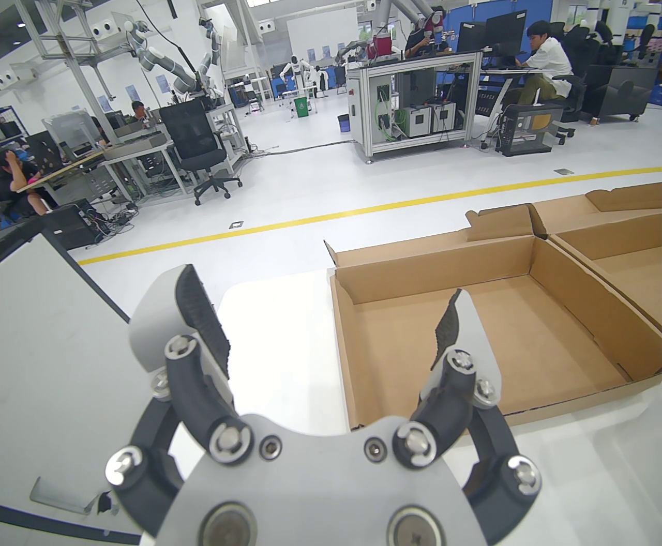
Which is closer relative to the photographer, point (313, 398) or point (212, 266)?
point (313, 398)

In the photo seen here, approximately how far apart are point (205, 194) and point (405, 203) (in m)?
2.427

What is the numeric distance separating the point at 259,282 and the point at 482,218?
0.474 meters

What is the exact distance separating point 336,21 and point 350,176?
4.572m

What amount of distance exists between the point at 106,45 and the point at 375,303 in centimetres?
503.3

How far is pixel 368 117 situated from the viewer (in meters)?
2.648

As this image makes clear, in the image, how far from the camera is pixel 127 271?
1998 mm

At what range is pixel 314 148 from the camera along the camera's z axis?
3700mm

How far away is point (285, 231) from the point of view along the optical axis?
6.707 feet

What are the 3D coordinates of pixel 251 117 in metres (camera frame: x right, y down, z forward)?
(-1.715, -3.819, 5.778)

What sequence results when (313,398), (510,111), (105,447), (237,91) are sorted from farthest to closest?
(237,91)
(510,111)
(105,447)
(313,398)

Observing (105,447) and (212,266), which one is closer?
(105,447)

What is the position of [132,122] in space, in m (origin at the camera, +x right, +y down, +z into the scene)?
(-2.774, -2.239, 3.393)

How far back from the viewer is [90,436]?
37.3 cm

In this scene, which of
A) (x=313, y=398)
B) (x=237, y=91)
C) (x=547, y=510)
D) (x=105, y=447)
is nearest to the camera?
(x=547, y=510)

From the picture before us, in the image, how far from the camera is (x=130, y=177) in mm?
3339

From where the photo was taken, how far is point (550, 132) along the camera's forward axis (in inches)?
94.48

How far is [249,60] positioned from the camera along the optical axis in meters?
5.215

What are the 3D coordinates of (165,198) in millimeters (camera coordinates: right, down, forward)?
(-2095, -1044, 3210)

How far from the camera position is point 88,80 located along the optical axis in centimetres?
307.6

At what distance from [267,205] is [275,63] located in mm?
5167

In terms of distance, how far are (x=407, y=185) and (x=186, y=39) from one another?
3.676 m

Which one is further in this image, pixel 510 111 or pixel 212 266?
pixel 510 111
